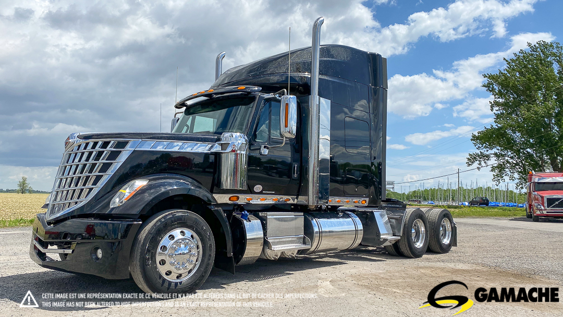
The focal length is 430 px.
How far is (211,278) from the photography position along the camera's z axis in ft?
21.1

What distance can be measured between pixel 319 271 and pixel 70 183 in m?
3.99

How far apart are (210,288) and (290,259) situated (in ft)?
9.74

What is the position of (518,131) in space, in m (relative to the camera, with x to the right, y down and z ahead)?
(21.48, -2.48, 39.41)

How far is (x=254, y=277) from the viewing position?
6543 mm

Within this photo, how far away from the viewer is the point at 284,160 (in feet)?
22.9

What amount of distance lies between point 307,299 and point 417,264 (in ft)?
12.4

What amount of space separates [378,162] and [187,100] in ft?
13.0

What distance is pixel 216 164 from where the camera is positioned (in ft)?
19.9

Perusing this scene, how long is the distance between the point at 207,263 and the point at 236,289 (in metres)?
0.60

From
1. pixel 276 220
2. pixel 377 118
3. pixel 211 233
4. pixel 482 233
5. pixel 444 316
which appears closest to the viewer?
pixel 444 316

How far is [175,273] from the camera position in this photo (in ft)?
16.8

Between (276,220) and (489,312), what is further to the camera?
(276,220)

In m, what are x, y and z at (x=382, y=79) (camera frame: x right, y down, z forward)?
(2.11, -1.64, 9.03)

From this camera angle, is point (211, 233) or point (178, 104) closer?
point (211, 233)

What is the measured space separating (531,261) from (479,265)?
127 centimetres

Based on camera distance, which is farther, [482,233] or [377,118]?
[482,233]

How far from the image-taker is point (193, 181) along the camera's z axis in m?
5.68

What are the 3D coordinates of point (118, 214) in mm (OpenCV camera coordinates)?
(-1843, 628, 4918)

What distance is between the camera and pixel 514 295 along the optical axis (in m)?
5.47

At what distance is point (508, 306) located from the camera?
497cm

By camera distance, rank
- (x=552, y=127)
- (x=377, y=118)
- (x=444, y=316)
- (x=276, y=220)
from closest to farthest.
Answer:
(x=444, y=316)
(x=276, y=220)
(x=377, y=118)
(x=552, y=127)

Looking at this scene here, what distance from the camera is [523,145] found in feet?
131
